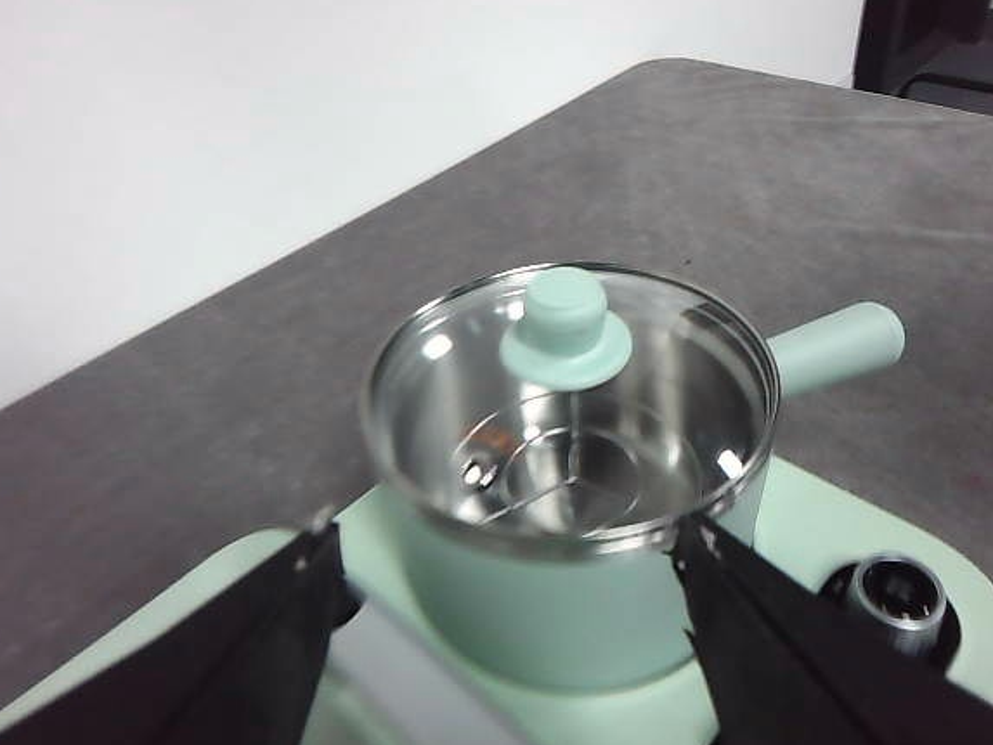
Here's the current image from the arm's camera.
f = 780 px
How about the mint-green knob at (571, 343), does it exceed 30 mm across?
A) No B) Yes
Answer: B)
